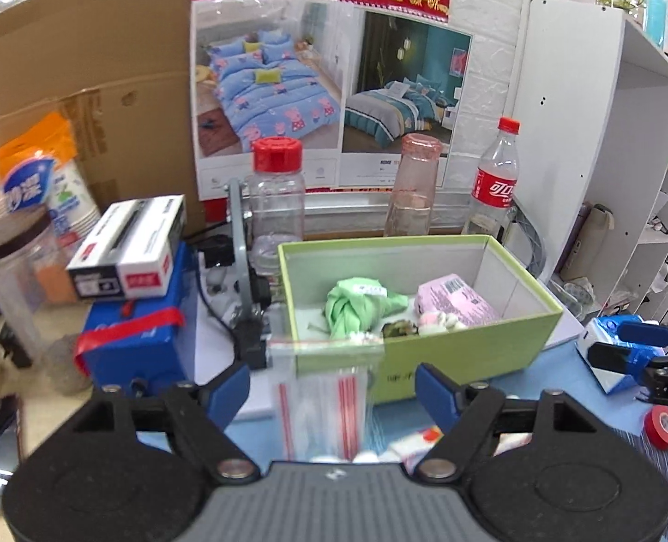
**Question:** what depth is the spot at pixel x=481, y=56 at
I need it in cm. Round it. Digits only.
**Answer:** 45

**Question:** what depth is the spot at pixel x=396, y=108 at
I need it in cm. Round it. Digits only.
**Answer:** 47

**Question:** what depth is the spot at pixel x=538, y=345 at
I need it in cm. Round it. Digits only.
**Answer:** 33

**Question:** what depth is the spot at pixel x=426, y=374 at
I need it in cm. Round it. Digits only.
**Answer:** 13

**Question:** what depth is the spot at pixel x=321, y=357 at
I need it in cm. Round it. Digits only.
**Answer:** 25

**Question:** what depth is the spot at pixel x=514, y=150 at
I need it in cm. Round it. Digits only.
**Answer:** 42

